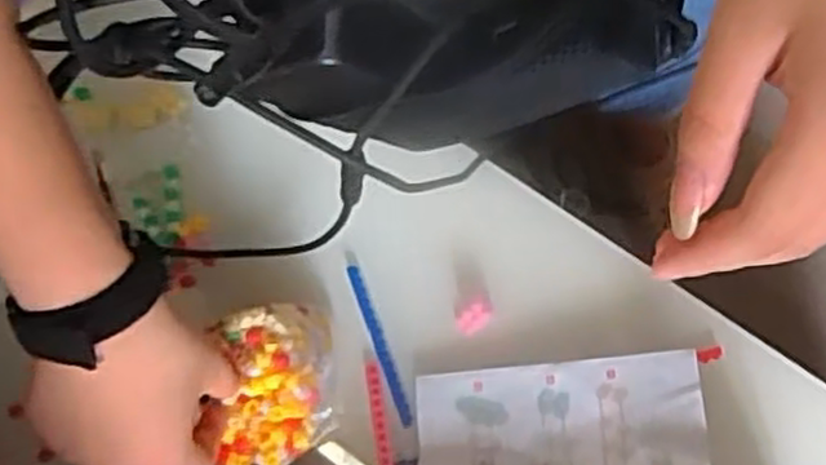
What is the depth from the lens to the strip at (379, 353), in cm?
56.5
